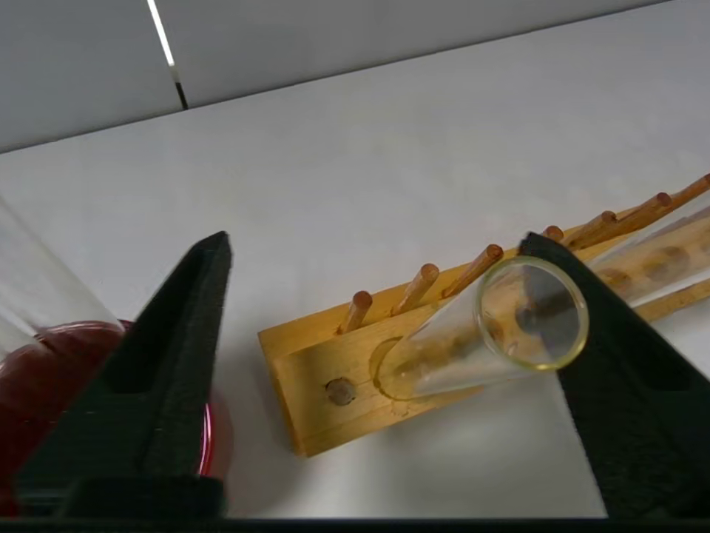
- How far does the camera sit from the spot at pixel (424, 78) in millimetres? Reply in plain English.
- Its depth is about 332 millimeters.
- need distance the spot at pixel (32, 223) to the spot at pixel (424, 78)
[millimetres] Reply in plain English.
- About 264 millimeters, straight-line.
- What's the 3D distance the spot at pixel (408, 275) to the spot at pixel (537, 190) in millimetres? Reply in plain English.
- About 106 millimeters, straight-line.
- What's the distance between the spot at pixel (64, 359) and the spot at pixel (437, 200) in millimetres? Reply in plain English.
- That's roughly 216 millimeters.
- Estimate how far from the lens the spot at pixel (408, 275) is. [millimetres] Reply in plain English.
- The depth is 277 millimeters.
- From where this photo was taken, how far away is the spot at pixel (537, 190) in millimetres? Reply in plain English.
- Looks like 308 millimeters.
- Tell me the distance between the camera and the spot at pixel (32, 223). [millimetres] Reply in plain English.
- The camera is 265 millimeters from the spot at pixel (32, 223).
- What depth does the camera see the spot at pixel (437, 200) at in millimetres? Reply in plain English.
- About 297 millimeters from the camera.
